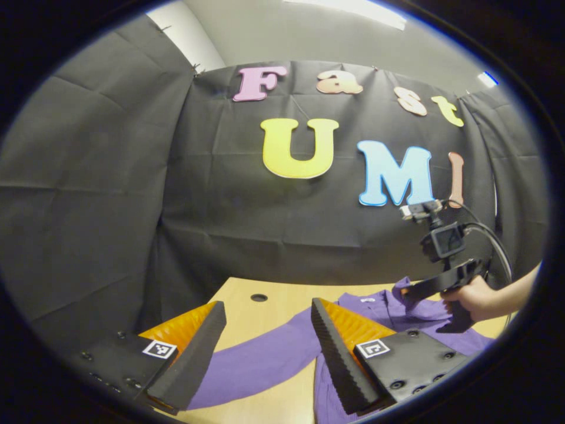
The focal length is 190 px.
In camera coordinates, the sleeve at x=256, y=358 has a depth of 28 centimeters.
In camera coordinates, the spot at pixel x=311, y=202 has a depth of 79 centimeters.
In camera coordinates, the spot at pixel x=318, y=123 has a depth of 82 centimeters.
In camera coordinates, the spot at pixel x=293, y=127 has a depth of 84 centimeters.
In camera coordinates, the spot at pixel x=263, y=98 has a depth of 87 centimeters.
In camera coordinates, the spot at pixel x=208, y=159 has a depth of 86 centimeters.
